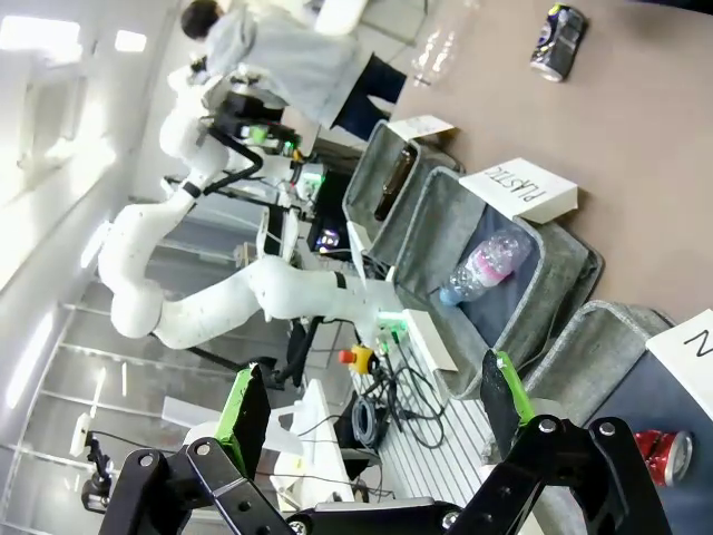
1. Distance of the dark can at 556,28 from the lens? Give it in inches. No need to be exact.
Around 17 inches.
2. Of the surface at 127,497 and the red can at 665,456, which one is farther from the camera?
The red can at 665,456.
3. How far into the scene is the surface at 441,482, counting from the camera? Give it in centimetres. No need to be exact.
Around 77 centimetres.
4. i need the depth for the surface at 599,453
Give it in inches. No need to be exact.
Around 3 inches.
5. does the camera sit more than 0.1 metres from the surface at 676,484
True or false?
True.
